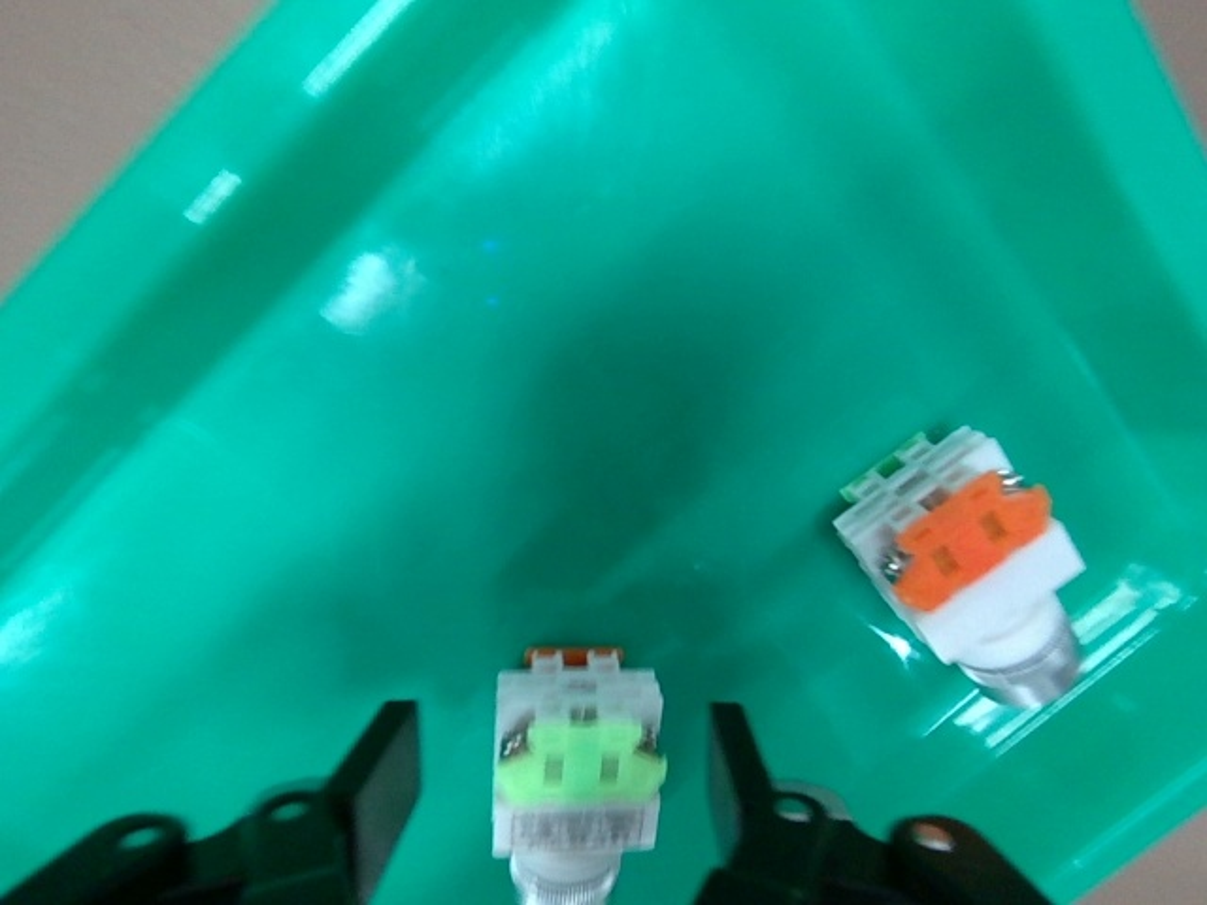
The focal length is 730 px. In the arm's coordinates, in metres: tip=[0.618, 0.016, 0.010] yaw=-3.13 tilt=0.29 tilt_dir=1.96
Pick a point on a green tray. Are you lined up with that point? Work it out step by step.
Green tray: pixel (496, 329)
Spot straight below the gripper: (563, 737)
Offset right in the picture ≈ -0.008 m
Offset up in the picture ≈ 0.088 m
Picture right, in the arm's axes = (cos(yaw), sin(yaw)) = (cos(-3.13), sin(-3.13)) = (-1.000, -0.012)
Picture up, in the arm's axes = (-sin(yaw), cos(yaw)) = (0.012, -1.000)
Move = offset right × picture right + offset up × picture up = -0.008 × (-1.000, -0.012) + 0.088 × (0.012, -1.000) = (0.009, -0.088) m
New position = tip + move = (0.618, 0.016) + (0.009, -0.088) = (0.627, -0.072) m
Distance to move = √(0.009² + (-0.088)²) = 0.088 m
Lined up (within 0.02 m)? 0.088 ≥ 0.02, so no
